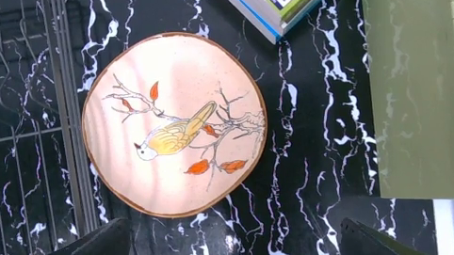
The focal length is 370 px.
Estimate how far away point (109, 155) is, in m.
0.410
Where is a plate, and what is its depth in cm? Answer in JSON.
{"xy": [173, 110], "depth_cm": 41.7}
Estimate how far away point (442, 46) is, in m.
0.272
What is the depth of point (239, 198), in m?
0.423
